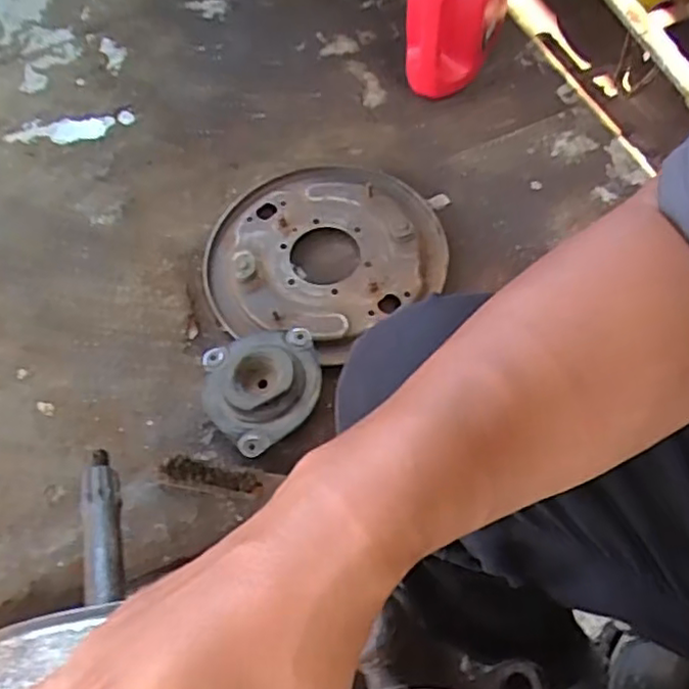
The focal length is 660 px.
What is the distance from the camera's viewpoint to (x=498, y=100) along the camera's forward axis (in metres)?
0.94

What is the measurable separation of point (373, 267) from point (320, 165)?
200 millimetres

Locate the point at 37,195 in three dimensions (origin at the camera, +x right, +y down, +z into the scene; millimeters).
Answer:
(-419, -203, 906)

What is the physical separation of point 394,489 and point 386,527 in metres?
0.01

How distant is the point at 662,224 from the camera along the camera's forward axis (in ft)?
0.91

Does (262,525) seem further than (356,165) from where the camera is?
No

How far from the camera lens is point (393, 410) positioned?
239mm

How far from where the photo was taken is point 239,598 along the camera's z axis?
18.8cm

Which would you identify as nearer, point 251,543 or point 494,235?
point 251,543

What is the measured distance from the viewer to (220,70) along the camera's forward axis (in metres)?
1.02

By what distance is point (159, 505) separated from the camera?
70.7 centimetres

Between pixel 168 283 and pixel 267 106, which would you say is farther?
pixel 267 106

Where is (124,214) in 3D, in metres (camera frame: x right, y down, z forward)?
(-0.302, -0.179, 0.913)

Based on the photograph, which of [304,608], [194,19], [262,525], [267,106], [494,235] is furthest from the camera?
[194,19]

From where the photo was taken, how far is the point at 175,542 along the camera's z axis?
0.70 meters

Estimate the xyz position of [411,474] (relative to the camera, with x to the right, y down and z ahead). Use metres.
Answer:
(0.021, 0.041, 0.208)

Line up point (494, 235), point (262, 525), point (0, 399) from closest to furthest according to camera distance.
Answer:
point (262, 525) → point (0, 399) → point (494, 235)

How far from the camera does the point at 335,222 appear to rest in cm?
87.1

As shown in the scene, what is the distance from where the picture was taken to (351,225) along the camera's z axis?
86.6cm

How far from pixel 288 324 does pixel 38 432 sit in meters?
0.31

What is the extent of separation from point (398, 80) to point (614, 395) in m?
0.89

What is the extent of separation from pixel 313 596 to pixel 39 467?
0.65 m
